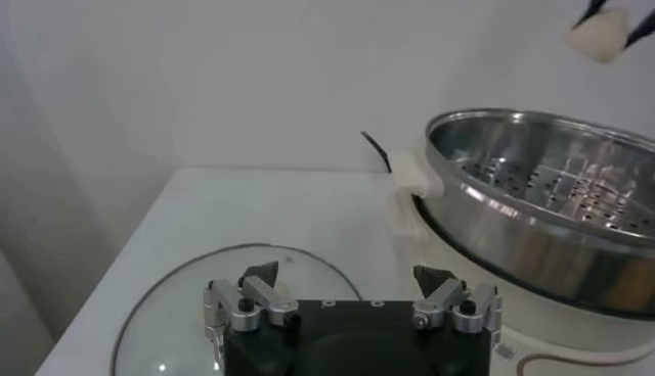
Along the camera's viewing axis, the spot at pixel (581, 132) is 16.9 inches out.
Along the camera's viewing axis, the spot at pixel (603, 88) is 26.7 inches out.
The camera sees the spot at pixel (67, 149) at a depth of 25.7 inches.
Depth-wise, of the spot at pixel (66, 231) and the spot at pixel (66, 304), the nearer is the spot at pixel (66, 231).
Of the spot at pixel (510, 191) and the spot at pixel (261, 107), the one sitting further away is the spot at pixel (261, 107).
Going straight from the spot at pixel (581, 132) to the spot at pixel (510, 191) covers 4.9 inches.
